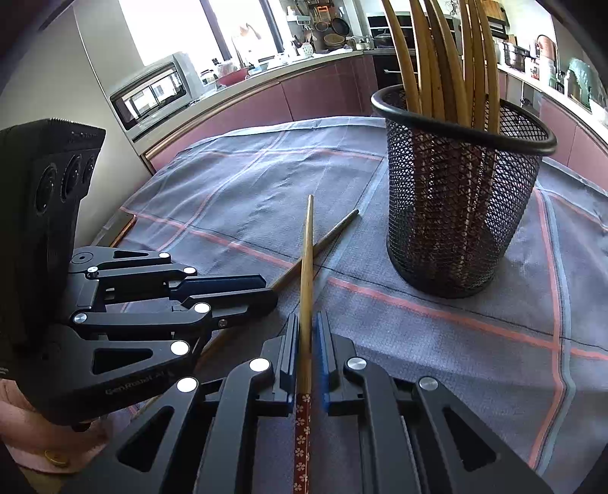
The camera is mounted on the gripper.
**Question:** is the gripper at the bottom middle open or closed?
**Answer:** closed on a thin stick

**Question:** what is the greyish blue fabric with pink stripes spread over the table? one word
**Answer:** tablecloth

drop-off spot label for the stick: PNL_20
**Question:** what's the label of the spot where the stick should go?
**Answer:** the stick should go to PNL_20.

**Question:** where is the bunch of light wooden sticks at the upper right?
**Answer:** they're standing in the black mesh container.

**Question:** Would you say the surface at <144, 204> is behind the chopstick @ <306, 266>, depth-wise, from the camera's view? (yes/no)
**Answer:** Yes.

